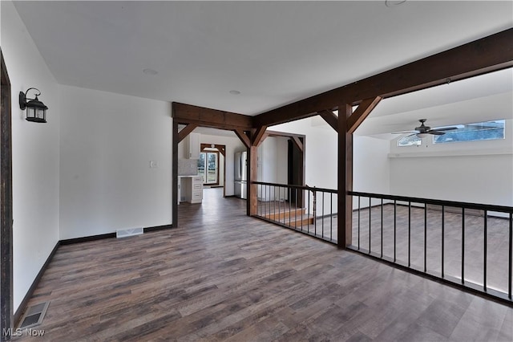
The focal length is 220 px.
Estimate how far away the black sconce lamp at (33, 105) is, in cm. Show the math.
Endpoints: (28, 88), (45, 123)
Actual size ≈ 35.3 cm
Size in pixels = √((45 - 28)² + (123 - 88)²) = 39 px
Depth = focal length · actual size / size in pixels = 220 · 35.3 / 39 = 199.1 cm
